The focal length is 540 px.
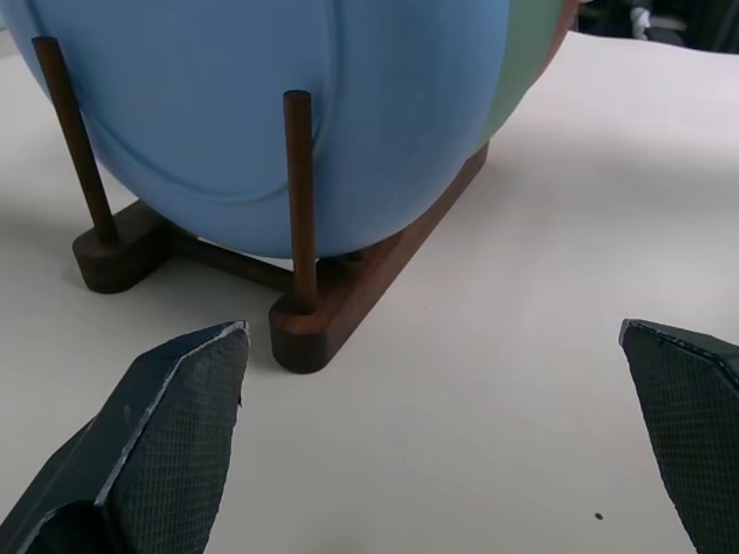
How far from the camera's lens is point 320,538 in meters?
0.15

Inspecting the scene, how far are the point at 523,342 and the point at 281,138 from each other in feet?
0.40

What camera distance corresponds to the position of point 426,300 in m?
0.23

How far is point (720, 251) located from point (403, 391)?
196mm

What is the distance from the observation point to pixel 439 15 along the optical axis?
135 millimetres

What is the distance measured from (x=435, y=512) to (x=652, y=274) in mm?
168

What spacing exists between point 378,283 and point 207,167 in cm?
8.1

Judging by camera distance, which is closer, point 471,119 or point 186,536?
point 186,536

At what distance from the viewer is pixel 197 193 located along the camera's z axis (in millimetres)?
199

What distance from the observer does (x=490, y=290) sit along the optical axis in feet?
0.78

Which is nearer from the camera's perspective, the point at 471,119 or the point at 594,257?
the point at 471,119

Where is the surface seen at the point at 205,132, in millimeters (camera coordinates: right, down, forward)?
(-53, -47, 179)

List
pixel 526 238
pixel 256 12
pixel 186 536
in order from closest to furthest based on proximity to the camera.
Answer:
1. pixel 186 536
2. pixel 256 12
3. pixel 526 238

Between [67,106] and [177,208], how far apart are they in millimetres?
50

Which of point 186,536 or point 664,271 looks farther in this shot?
point 664,271

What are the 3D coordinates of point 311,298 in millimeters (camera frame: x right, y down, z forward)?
(-20, 8, 190)

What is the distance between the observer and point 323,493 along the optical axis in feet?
0.51

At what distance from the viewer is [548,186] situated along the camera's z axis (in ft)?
1.04

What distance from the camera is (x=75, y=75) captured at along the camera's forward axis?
0.19m

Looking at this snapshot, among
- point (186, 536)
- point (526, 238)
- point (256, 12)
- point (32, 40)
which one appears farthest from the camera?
point (526, 238)

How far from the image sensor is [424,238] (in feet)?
0.88

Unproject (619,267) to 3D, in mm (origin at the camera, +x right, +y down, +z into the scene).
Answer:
(120, -5, 256)

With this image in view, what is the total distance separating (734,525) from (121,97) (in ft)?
0.66
